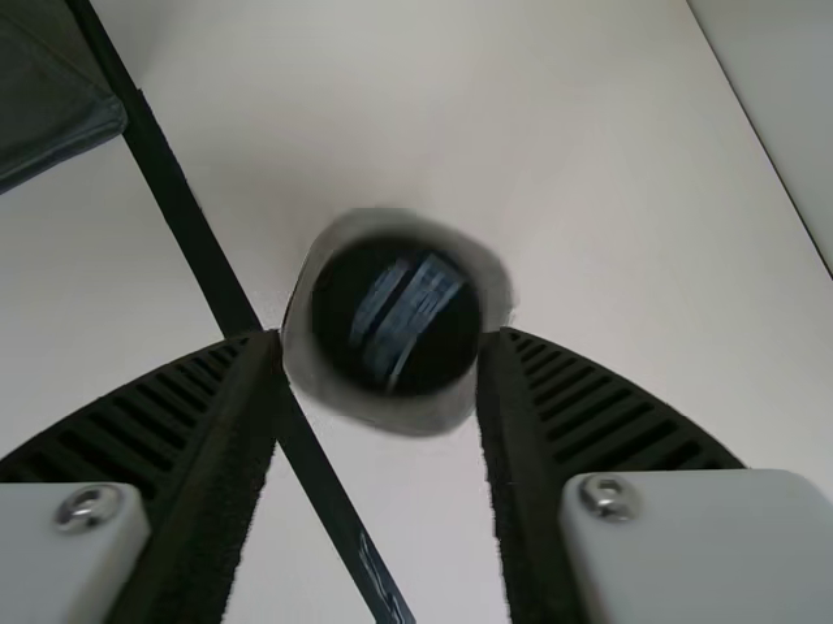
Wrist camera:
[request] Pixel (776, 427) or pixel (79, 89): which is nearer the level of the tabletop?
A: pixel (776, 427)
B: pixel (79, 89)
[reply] A: pixel (776, 427)
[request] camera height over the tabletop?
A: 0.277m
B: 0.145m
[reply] A: 0.277m
